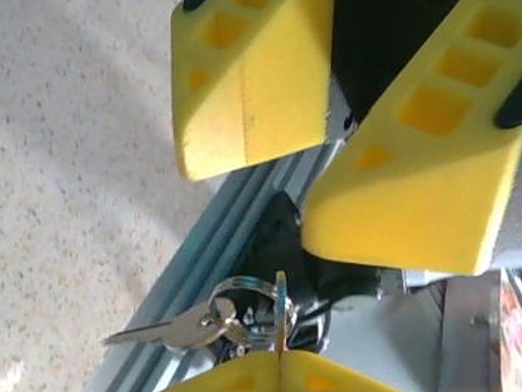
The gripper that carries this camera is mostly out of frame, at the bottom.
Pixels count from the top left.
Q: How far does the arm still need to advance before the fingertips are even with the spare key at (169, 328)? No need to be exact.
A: 256 millimetres.
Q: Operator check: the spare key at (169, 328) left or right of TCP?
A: Left.
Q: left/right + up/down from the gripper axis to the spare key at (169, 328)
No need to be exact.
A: Left 81 millimetres / down 223 millimetres.
